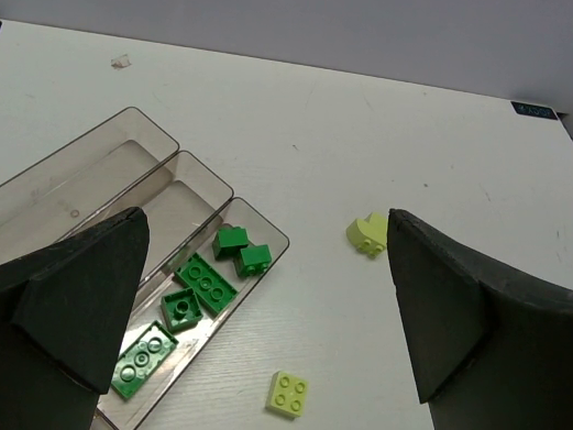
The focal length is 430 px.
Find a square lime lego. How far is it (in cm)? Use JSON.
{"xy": [287, 393], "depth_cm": 40.7}
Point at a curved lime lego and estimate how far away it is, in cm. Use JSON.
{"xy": [368, 232], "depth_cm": 52.4}
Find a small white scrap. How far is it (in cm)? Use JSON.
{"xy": [121, 62], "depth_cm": 59.1}
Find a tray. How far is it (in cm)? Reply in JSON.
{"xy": [69, 188], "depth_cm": 47.1}
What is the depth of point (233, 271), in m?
0.475
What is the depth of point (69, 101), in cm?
53.2
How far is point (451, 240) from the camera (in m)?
0.107
